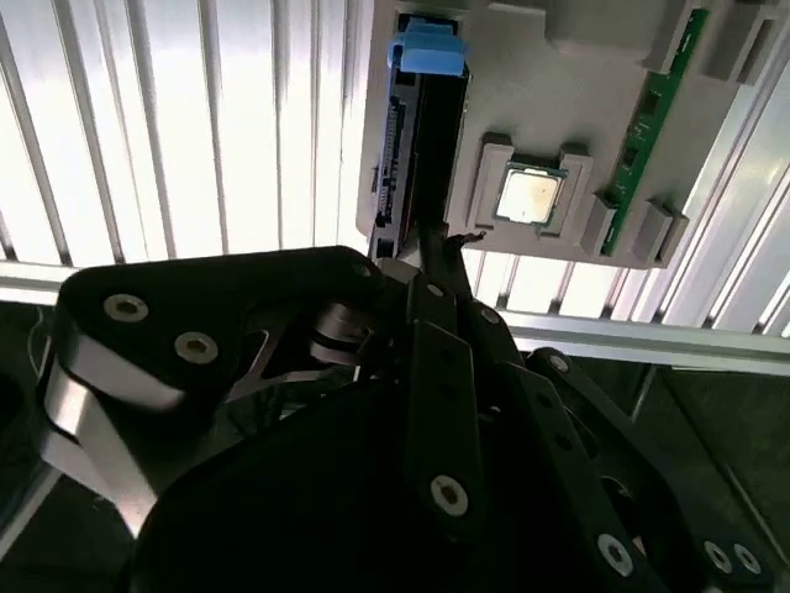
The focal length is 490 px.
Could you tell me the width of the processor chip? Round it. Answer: ~0.03m.
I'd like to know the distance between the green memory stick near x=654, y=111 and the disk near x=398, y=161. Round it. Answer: ~0.19m.
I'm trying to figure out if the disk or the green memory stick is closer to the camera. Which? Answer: The disk.
